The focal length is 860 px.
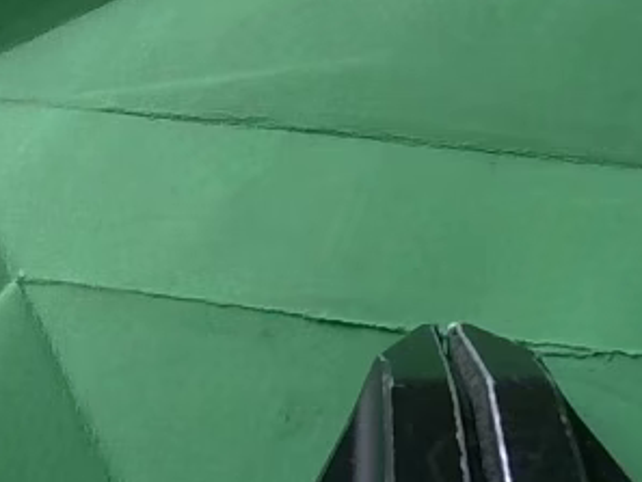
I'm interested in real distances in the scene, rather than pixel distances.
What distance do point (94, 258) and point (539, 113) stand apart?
6.7cm

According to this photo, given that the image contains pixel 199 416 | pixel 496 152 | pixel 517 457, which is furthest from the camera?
pixel 496 152

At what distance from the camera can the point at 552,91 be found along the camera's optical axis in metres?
0.126

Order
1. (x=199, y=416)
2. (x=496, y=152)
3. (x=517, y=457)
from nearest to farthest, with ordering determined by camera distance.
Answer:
(x=517, y=457), (x=199, y=416), (x=496, y=152)

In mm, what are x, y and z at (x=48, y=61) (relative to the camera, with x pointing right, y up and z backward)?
(-44, 29, -144)

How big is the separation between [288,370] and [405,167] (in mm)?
36

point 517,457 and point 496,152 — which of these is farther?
point 496,152

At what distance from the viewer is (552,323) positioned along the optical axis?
0.106 m

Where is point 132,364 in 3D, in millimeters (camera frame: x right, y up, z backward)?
(-24, -16, -109)

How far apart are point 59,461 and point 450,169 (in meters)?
0.065

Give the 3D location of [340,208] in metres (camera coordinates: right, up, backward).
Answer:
(0.003, 0.004, -0.120)

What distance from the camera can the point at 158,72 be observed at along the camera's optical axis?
0.138 metres

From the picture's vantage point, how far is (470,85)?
0.129 m

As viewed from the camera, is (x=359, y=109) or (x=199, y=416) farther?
(x=359, y=109)

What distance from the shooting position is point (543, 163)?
122 mm

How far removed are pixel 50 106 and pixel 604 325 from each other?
0.295 feet

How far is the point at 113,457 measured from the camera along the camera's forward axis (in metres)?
0.102

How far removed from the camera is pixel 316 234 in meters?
0.117

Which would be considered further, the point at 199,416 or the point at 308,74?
the point at 308,74

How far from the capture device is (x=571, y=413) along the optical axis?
0.243ft

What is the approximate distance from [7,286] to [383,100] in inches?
2.36

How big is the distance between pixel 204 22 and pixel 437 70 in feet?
0.129

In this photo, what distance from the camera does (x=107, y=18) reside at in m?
0.147
